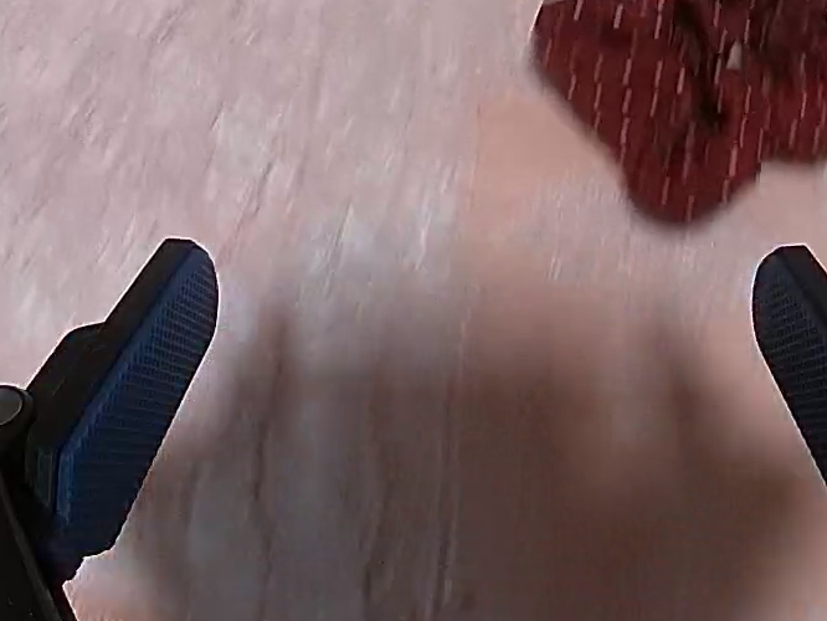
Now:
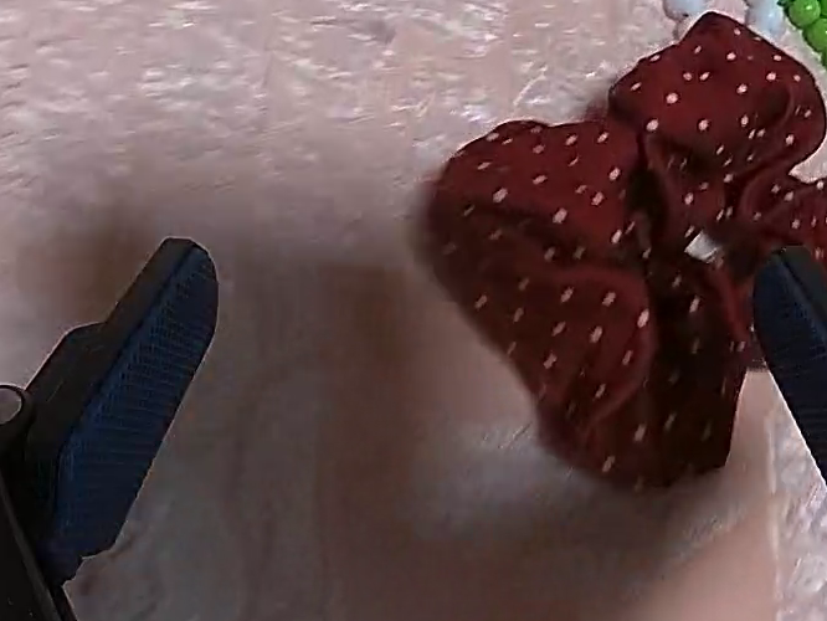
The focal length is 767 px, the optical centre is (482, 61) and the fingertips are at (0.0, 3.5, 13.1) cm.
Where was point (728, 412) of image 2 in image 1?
[754, 158]
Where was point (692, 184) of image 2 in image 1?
[722, 9]
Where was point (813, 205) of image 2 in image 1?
out of view
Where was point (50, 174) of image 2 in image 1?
[275, 36]
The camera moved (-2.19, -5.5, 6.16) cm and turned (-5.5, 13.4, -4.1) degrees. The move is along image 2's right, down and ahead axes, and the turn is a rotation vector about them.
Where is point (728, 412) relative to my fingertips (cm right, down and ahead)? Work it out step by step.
In image 1: (754, 158)
Lens distortion: too large to triangulate
Depth ≈ 12.0 cm
Right of the camera ≈ 4.3 cm
Down from the camera ≈ 6.2 cm
Offset = (right, down, depth) - fingertips = (4.3, 6.2, 12.0) - (0.0, 3.5, 13.1) = (4.3, 2.7, -1.1) cm
Between the fingers? no
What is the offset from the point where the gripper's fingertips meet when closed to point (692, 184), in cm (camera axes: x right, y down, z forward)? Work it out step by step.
In image 1: (722, 9)
Lens distortion: small
Without the rotation = (722, 9) rotated by (5.5, -13.4, 4.1) degrees = (542, -51)
Disparity in y = -51 - 184 = -235 px
Pixels from centre = -51 - 61 = -112 px
Depth = (focal length * move down - pixels from centre * move ahead) / disparity = (767 * (-5.5) - (-112) * 6.16) / (-235) = (-4218.5 - (-689.92)) / (-235) = -3528.58 / (-235) = 15.0 cm
Right of the camera ≈ 4.3 cm
Down from the camera ≈ 2.5 cm
Offset = (right, down, depth) - fingertips = (4.3, 2.5, 15.0) - (0.0, 3.5, 13.1) = (4.3, -1.0, 1.9) cm
Between the fingers? no
